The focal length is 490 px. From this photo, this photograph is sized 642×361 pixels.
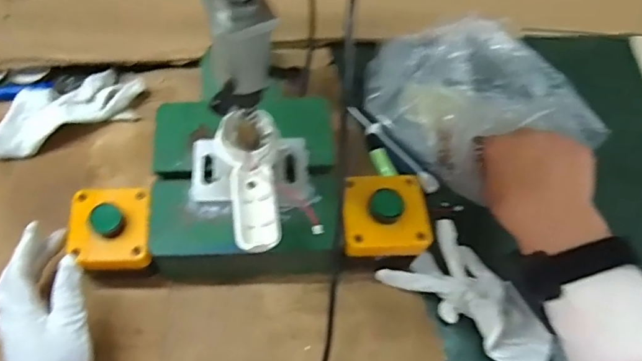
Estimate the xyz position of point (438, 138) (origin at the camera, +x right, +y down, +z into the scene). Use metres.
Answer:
(0.114, -0.041, 0.524)

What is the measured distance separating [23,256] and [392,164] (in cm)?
34.2

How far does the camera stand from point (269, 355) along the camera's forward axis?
1.348ft

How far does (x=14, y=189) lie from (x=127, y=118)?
0.134 metres

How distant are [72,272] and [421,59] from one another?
401mm

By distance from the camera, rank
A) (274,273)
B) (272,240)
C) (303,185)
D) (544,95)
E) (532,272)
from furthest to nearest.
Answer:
(544,95) > (274,273) > (303,185) > (532,272) > (272,240)

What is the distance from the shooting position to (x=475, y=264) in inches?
18.01

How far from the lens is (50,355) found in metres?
0.333

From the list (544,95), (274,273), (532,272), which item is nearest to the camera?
(532,272)

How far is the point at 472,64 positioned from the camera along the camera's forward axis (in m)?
0.553

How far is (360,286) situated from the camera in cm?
44.3

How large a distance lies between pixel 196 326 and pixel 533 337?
11.13 inches

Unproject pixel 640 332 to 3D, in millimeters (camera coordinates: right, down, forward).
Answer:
(199, 98, 344)

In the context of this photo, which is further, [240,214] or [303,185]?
[303,185]

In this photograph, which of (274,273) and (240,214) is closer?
(240,214)

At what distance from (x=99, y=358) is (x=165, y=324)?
6.3 centimetres

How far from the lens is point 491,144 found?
0.438 metres

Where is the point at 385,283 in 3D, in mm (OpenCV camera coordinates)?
(54, 92, 447)

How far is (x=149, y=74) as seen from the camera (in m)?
0.529

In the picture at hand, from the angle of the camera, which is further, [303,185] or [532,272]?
[303,185]

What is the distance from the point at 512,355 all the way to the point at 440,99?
0.257 meters

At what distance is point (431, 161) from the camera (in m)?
0.504

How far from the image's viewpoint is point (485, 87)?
1.849 ft
